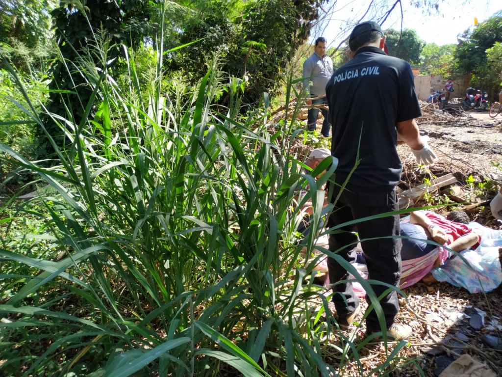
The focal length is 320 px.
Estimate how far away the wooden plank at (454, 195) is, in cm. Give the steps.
Opposite edges: (447, 187), (468, 203)
Physical span ≈ 30.4 cm
Span in pixels = √((468 − 447)² + (203 − 187)²) = 26 px
Distance = focal length × physical span / span in pixels = 320 × 30.4 / 26 = 374.2 cm
